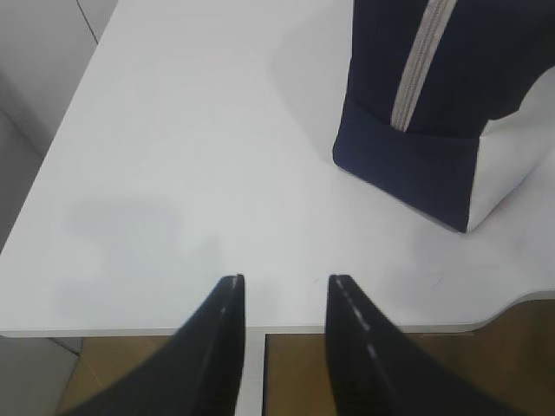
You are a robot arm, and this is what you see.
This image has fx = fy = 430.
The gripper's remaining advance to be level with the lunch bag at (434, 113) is 15.8 centimetres.
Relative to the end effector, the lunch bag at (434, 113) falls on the right.
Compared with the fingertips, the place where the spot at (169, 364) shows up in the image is lower.
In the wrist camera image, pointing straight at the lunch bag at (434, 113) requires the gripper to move up.
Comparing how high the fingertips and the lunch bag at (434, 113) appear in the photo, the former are lower.
